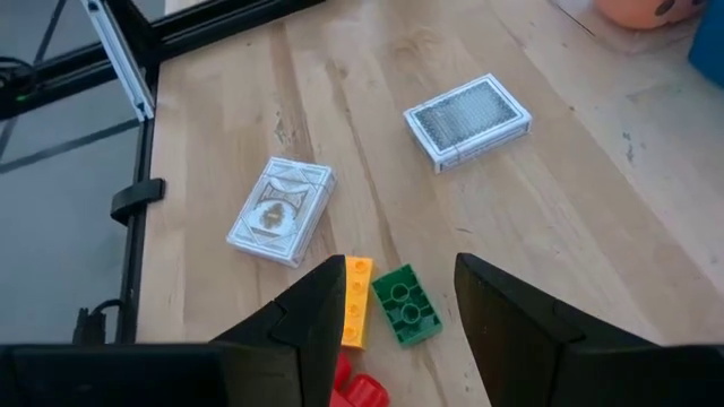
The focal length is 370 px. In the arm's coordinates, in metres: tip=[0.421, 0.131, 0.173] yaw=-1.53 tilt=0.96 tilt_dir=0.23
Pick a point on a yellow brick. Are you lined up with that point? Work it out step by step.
Yellow brick: pixel (358, 299)
Going straight down, the gripper lands at: (444, 363)
Offset right in the picture ≈ -0.054 m
Offset up in the picture ≈ 0.041 m
Picture right, in the arm's axes = (cos(yaw), sin(yaw)) = (cos(-1.53), sin(-1.53)) = (0.041, -0.999)
Picture up, in the arm's axes = (-sin(yaw), cos(yaw)) = (0.999, 0.041)
Move = offset right × picture right + offset up × picture up = -0.054 × (0.041, -0.999) + 0.041 × (0.999, 0.041) = (0.039, 0.056) m
Goal = tip + move = (0.421, 0.131) + (0.039, 0.056) = (0.460, 0.187) m
Distance to move = √(0.039² + 0.056²) = 0.068 m
Lined up (within 0.02 m)? 0.068 ≥ 0.02, so no
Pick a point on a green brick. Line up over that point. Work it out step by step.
Green brick: pixel (405, 303)
Going straight down, the gripper lands at: (444, 363)
Offset right in the picture ≈ -0.022 m
Offset up in the picture ≈ 0.037 m
Picture right, in the arm's axes = (cos(yaw), sin(yaw)) = (cos(-1.53), sin(-1.53)) = (0.041, -0.999)
Picture up, in the arm's axes = (-sin(yaw), cos(yaw)) = (0.999, 0.041)
Move = offset right × picture right + offset up × picture up = -0.022 × (0.041, -0.999) + 0.037 × (0.999, 0.041) = (0.036, 0.023) m
Goal = tip + move = (0.421, 0.131) + (0.036, 0.023) = (0.457, 0.154) m
Distance to move = √(0.036² + 0.023²) = 0.043 m
Lined up before moving (within 0.02 m)? 0.043 ≥ 0.02, so no
